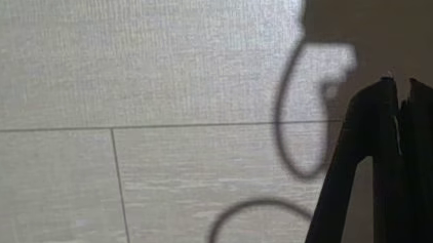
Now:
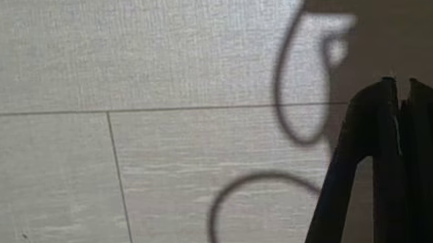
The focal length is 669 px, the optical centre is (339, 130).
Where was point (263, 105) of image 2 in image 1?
[262, 122]
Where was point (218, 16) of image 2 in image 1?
[219, 37]
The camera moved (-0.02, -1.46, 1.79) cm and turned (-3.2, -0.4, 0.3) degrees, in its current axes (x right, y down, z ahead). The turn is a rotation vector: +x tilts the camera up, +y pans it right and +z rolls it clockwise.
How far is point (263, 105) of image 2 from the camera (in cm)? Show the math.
In image 1: (262, 122)
Lens distortion: small
With the camera's turn undone = (262, 122) rotated by (3.2, 0.4, -0.3) degrees = (266, 85)
Disparity in y = 85 - 105 = -20 px
Pixels from centre = 85 - 130 = -45 px
Depth = (focal length * move down - pixels from centre * move ahead) / disparity = (669 * (-1.46) - (-45) * 1.79) / (-20) = (-976.74 - (-80.55)) / (-20) = -896.19 / (-20) = 44.8 cm
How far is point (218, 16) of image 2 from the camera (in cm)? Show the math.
In image 1: (219, 37)
Lens distortion: small
With the camera's turn undone = (219, 37) rotated by (3.2, 0.4, -0.3) degrees = (222, -1)
Disparity in y = -1 - 16 = -17 px
Pixels from centre = -1 - 130 = -131 px
Depth = (focal length * move down - pixels from centre * move ahead) / disparity = (669 * (-1.46) - (-131) * 1.79) / (-17) = (-976.74 - (-234.49)) / (-17) = -742.25 / (-17) = 43.7 cm
